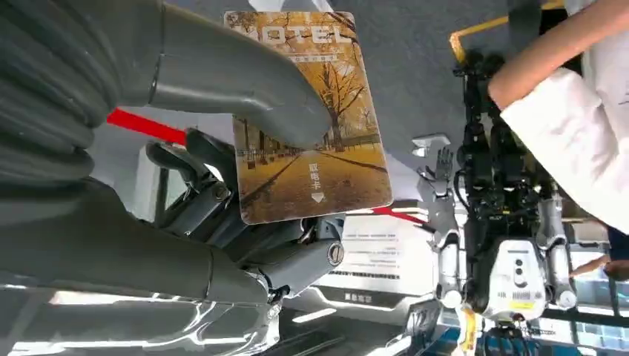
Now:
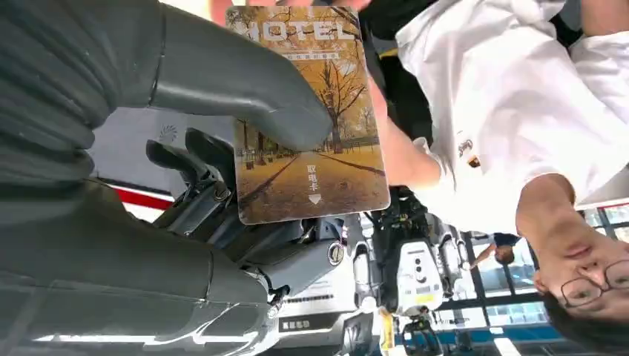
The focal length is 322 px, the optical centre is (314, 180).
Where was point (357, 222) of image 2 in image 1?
[451, 207]
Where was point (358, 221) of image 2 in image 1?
[452, 207]
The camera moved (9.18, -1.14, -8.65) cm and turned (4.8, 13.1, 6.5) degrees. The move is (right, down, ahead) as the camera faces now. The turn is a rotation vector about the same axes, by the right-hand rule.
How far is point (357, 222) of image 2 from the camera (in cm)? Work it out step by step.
Same point in image 1: (451, 207)
Lens distortion: small
With the camera's turn undone = (451, 207) rotated by (-4.8, -13.1, -6.5) degrees = (375, 221)
Disparity in x = 375 - 357 = 18 px
Pixels from centre = 375 - 314 = 61 px
Depth = (focal length · move right - pixels from centre · move ahead) / disparity = (322 · 9.18 - 61 · (-8.65)) / 18 = (2955.96 - (-527.65)) / 18 = 3483.61 / 18 = 193.5 cm
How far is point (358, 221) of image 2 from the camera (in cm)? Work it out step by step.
Same point in image 1: (452, 207)
Lens distortion: small
With the camera's turn undone = (452, 207) rotated by (-4.8, -13.1, -6.5) degrees = (376, 221)
Disparity in x = 376 - 358 = 18 px
Pixels from centre = 376 - 314 = 62 px
Depth = (focal length · move right - pixels from centre · move ahead) / disparity = (322 · 9.18 - 62 · (-8.65)) / 18 = (2955.96 - (-536.3)) / 18 = 3492.26 / 18 = 194.0 cm
